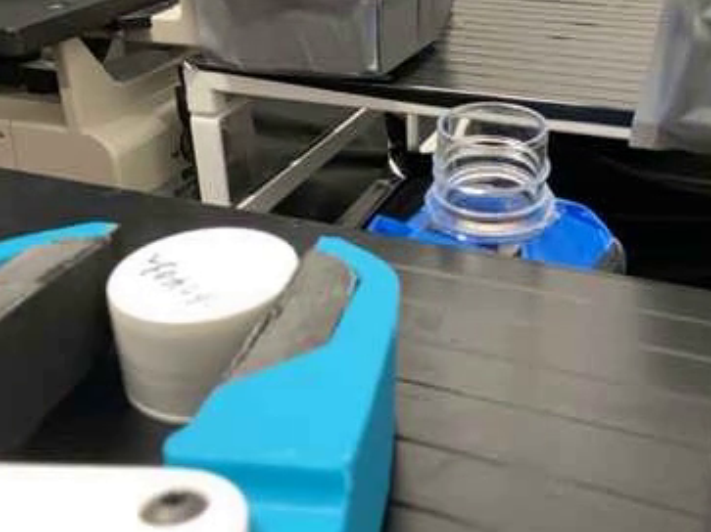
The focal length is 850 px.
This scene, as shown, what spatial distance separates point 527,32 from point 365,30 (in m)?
0.131

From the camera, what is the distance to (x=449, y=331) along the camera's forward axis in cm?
20.0

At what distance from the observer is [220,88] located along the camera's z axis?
1.326 feet

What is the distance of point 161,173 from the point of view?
45.8cm

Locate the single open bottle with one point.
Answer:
[494,169]

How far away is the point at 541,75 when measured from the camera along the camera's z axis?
37.2 cm

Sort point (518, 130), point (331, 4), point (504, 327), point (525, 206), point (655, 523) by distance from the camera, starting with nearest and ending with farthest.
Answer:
1. point (655, 523)
2. point (504, 327)
3. point (525, 206)
4. point (518, 130)
5. point (331, 4)

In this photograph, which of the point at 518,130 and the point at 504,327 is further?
the point at 518,130

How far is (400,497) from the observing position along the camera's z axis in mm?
158

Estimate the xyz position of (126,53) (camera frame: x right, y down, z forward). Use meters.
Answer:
(-0.114, -0.107, 0.439)

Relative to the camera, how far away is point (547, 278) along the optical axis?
0.717 feet

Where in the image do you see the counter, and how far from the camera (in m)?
(568, 413), 0.172 m

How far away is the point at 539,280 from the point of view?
218mm

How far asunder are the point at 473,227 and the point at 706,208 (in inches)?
14.08

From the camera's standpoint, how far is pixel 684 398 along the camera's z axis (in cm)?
17.3

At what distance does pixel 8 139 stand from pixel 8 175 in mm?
172

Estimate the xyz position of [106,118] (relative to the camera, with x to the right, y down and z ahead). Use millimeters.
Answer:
(-122, -74, 437)

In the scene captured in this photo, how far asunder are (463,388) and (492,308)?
32mm

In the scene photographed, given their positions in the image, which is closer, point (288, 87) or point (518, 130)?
point (518, 130)
